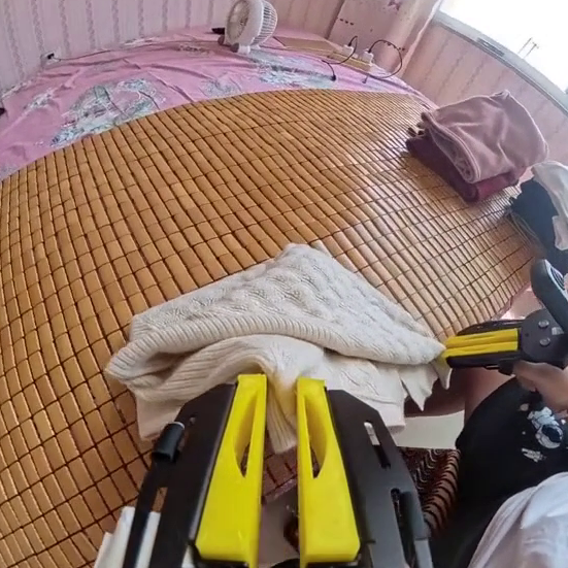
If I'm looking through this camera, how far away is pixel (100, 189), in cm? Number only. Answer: 51.0
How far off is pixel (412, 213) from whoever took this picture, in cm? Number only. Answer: 61.8
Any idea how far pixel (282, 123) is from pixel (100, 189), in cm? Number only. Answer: 46.3
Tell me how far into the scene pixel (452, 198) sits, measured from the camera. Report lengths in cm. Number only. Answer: 70.0
